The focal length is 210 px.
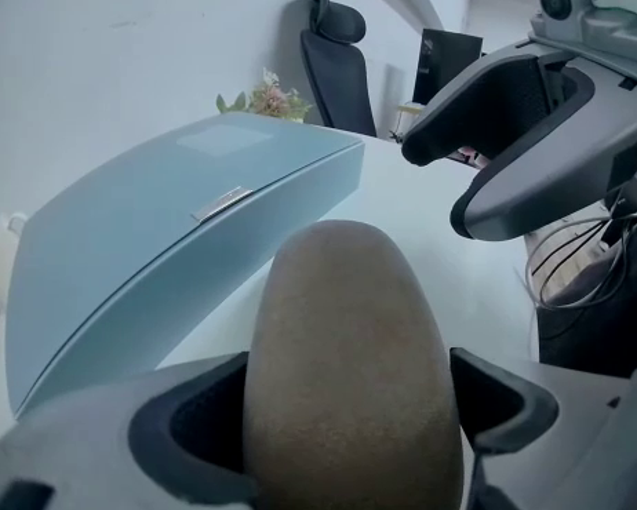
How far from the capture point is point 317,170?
0.172 metres

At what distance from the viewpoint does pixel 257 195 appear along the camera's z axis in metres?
0.136

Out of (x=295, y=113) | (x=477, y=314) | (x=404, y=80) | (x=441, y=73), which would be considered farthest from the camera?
(x=404, y=80)

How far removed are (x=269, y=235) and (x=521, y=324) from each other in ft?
0.696

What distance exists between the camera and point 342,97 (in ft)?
2.027

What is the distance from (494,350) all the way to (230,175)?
219 mm

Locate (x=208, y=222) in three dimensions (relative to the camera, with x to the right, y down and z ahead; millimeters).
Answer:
(-64, -18, 117)

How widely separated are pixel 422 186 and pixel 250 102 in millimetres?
362

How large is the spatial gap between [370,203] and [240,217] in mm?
150

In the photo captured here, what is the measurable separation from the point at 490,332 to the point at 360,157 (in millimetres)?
209

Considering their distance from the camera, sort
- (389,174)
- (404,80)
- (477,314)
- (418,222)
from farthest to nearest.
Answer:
1. (404,80)
2. (389,174)
3. (418,222)
4. (477,314)

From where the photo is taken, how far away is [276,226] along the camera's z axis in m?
0.167

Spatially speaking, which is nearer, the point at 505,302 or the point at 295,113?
the point at 505,302

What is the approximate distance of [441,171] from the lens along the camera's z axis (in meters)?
0.298

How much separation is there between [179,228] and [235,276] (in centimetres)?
5.5

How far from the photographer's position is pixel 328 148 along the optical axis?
0.605 ft

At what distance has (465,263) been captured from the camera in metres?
0.157

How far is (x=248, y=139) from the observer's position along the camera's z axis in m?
0.190

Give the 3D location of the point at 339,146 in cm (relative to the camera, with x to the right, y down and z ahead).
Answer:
(1.8, -10.5, 18.8)

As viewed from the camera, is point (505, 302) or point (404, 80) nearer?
point (505, 302)

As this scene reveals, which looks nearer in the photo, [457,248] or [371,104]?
[457,248]

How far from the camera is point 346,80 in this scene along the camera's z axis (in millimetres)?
626

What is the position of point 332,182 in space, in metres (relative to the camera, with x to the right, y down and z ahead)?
(0.013, -0.072, 0.201)
